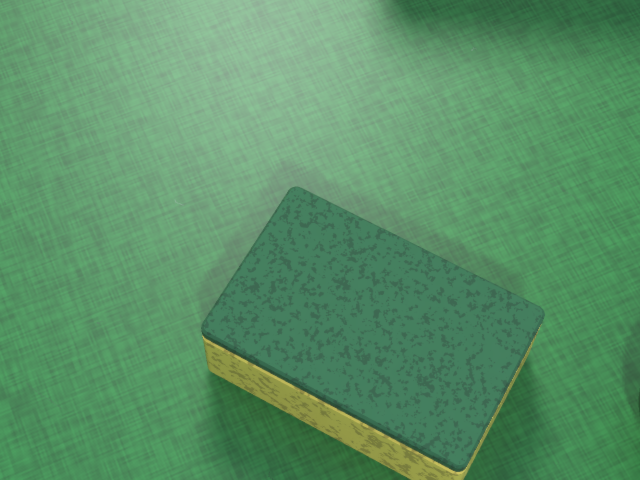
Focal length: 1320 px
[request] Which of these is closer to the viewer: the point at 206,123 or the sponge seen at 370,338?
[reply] sponge seen at 370,338
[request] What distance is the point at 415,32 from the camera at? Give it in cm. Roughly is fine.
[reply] 58
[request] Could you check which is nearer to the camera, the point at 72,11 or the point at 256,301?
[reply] point at 256,301
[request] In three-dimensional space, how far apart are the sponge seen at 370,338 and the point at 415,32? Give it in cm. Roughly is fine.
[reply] 17
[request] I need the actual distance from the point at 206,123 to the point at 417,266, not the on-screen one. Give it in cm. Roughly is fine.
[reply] 13
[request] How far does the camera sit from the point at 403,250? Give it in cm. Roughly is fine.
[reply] 49
